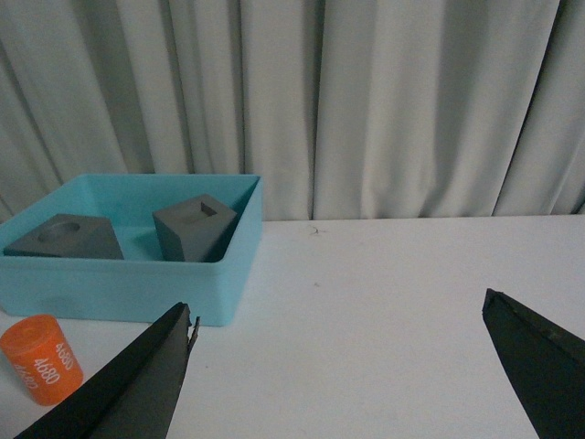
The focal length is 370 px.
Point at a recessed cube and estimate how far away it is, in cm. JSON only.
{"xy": [192, 226], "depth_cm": 48.4}
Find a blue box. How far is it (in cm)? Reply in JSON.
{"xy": [64, 294], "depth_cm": 43.8}
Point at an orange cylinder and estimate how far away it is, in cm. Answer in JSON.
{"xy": [37, 349], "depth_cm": 32.8}
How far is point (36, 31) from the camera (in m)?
0.484
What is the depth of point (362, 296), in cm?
49.0
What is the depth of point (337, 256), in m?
0.569
